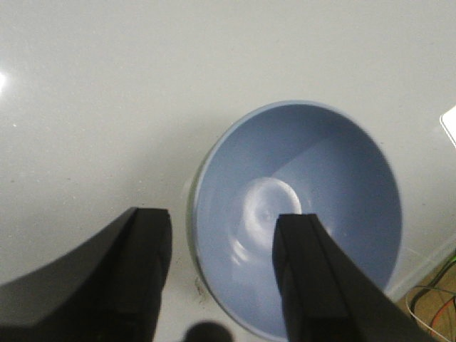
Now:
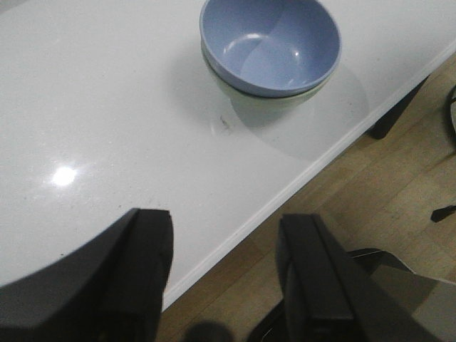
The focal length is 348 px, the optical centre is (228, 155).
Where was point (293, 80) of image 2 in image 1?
hidden
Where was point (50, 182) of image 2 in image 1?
out of view
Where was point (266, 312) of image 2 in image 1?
hidden
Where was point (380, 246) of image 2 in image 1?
hidden
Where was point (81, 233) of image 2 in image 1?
out of view
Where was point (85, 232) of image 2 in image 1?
out of view
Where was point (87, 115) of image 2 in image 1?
out of view
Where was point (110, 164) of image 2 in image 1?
out of view
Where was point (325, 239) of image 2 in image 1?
on the gripper
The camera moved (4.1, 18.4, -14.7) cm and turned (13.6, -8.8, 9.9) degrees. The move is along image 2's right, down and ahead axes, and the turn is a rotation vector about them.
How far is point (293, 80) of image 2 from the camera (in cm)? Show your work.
Same point in image 1: hidden, so can't triangulate
Depth ≈ 36.2 cm
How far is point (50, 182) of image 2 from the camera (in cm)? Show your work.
Same point in image 1: out of view, so can't triangulate
Depth ≈ 33.6 cm
